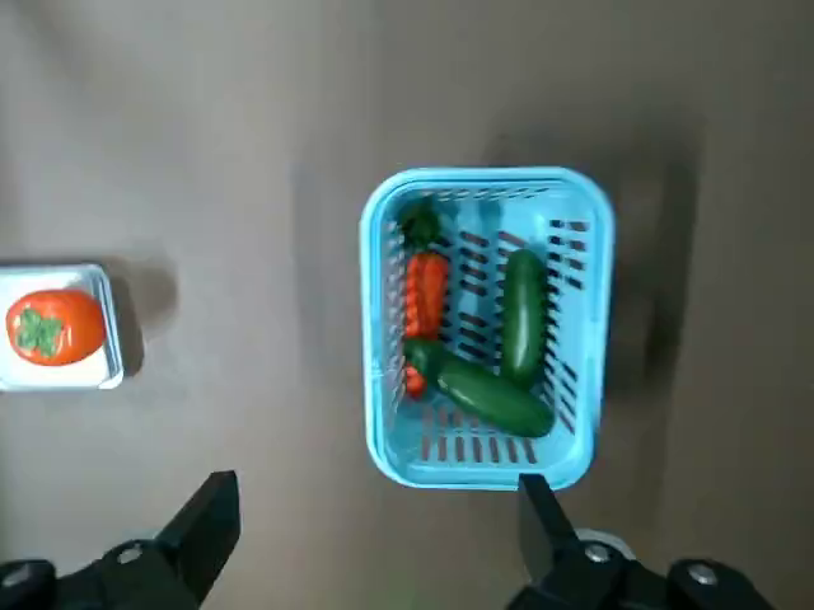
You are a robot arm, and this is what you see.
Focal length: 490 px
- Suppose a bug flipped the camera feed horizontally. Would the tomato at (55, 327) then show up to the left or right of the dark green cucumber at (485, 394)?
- right
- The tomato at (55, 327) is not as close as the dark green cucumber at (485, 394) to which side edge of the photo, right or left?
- right
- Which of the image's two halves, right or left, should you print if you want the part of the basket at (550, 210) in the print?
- right
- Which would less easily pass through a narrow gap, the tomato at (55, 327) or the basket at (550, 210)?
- the basket
